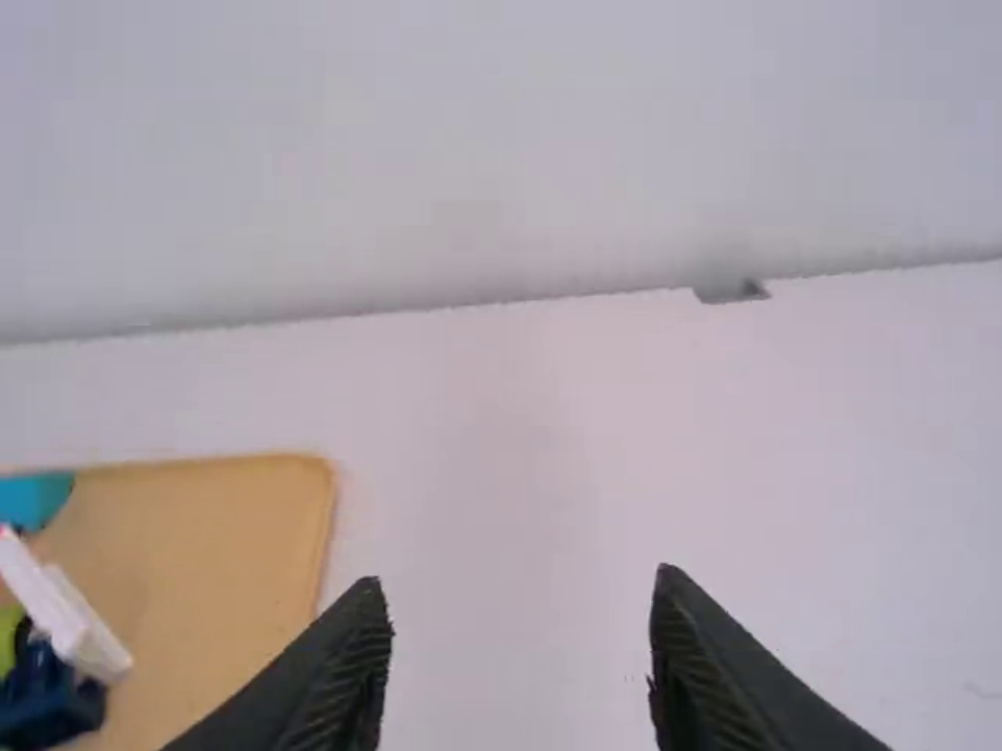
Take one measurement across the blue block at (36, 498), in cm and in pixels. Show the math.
Real size ~ 3.3 cm
Edges: (36, 476), (36, 529)
Apparent size = 529 - 476 = 53 px
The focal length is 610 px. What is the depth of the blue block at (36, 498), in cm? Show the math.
Depth = focal length * real size / apparent size = 610 * 3.3 / 53 = 38.0 cm
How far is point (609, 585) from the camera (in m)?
0.339
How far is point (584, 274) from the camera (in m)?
0.587
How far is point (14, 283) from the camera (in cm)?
53.1
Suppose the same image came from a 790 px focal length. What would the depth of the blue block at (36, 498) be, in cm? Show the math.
Depth = focal length * real size / apparent size = 790 * 3.3 / 53 = 49.2 cm
